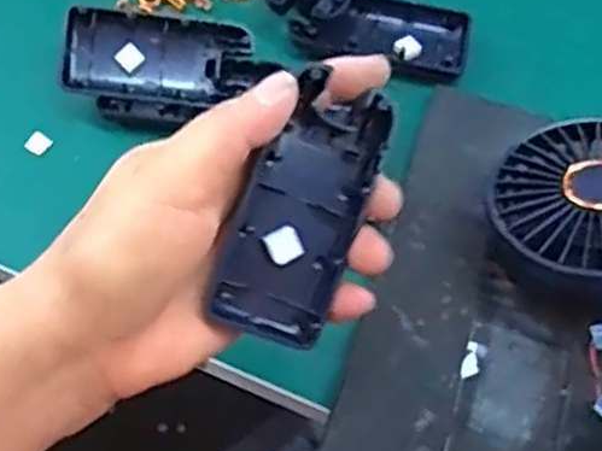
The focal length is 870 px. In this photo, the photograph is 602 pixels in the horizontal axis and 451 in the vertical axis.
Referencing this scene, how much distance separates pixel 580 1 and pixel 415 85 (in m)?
0.121

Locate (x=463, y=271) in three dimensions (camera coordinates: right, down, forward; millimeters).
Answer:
(73, 21, 395)

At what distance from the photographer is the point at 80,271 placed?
0.264 meters

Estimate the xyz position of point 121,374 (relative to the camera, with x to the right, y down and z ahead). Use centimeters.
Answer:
(-5.9, 4.9, 28.2)

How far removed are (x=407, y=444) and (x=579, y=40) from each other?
26.2 centimetres

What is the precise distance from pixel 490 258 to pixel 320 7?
16.2 cm

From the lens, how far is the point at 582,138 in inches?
15.51

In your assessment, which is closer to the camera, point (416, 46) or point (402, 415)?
point (402, 415)

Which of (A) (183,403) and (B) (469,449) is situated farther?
(A) (183,403)

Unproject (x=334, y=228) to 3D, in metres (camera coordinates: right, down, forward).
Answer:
(0.012, 0.001, 0.318)

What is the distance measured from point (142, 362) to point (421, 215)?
6.73 inches

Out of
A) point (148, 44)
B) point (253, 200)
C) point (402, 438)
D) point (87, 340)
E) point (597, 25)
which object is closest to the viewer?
point (87, 340)

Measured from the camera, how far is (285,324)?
0.315 meters

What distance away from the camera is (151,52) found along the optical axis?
445mm

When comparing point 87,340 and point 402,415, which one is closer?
point 87,340

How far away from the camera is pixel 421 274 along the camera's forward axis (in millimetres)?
391

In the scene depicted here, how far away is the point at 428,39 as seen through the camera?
0.485 m

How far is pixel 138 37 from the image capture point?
0.443 metres

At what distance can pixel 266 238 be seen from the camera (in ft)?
1.023

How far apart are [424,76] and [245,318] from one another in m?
0.206

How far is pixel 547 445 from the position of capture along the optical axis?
37.0 cm

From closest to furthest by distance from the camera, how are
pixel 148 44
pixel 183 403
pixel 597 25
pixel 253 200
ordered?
pixel 253 200 → pixel 148 44 → pixel 597 25 → pixel 183 403

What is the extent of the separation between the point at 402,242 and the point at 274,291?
0.103 m
